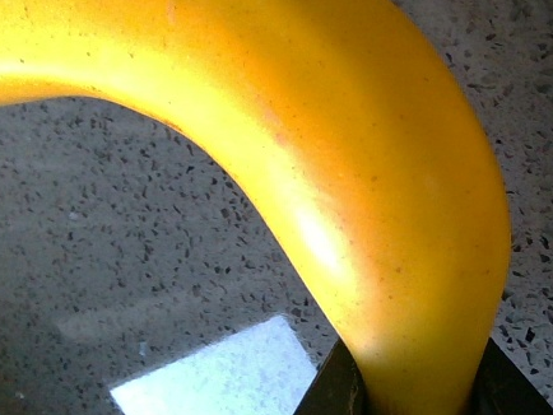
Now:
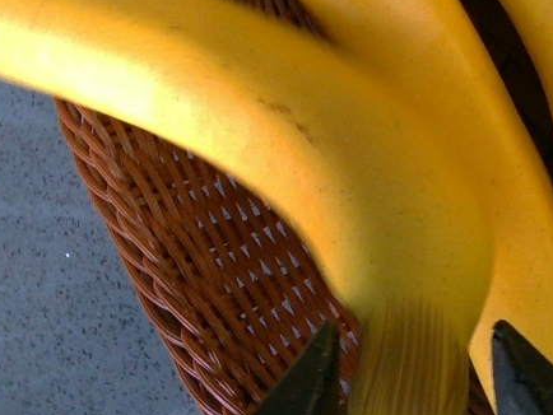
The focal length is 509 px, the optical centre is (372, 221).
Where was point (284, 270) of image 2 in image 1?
out of view
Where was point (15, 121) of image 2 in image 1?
out of view
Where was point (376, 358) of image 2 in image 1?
moved
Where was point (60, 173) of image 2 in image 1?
out of view
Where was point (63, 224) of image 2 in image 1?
out of view
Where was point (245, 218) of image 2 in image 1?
out of view
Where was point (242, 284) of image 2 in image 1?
out of view
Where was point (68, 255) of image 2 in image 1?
out of view
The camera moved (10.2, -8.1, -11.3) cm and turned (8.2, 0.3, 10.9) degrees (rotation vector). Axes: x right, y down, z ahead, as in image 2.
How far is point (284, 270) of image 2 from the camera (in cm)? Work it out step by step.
Same point in image 1: out of view, so can't triangulate
Depth by eye: about 17.6 cm
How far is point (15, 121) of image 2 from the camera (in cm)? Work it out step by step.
Same point in image 1: out of view, so can't triangulate
Depth by eye: about 27.8 cm
